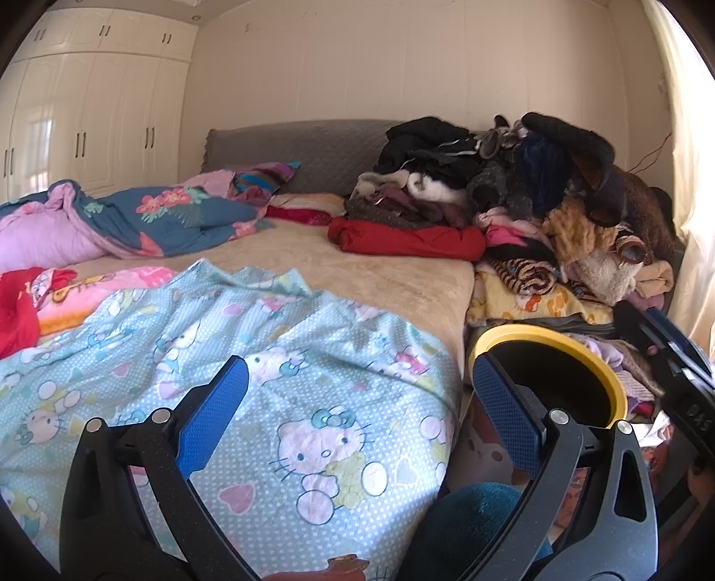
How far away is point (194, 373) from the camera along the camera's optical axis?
0.292 metres

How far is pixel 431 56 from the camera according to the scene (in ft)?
4.265

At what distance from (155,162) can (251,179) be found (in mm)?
1708

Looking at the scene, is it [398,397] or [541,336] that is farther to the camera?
[541,336]

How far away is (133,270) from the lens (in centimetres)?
48.5

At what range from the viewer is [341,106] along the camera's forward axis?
164.0cm

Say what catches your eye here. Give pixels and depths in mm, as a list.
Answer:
- beige cover [358, 268]: 750 mm
- light blue cartoon-cat sheet [268, 358]: 337 mm
- floral quilt [157, 215]: 737 mm

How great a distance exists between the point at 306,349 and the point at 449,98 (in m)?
1.753

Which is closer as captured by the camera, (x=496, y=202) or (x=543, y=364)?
(x=543, y=364)

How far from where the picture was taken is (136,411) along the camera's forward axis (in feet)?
0.666

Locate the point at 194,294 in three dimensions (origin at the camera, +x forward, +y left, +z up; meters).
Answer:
(0.451, 0.305, -0.019)

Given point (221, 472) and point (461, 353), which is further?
point (461, 353)

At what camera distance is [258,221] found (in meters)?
1.115

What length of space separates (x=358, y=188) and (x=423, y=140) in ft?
1.332

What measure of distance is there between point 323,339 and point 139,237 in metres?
0.755

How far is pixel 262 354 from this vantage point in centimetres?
33.8

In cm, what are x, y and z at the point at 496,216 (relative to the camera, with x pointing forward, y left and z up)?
(86.1, -49.1, 23.7)

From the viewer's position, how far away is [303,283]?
1.799ft
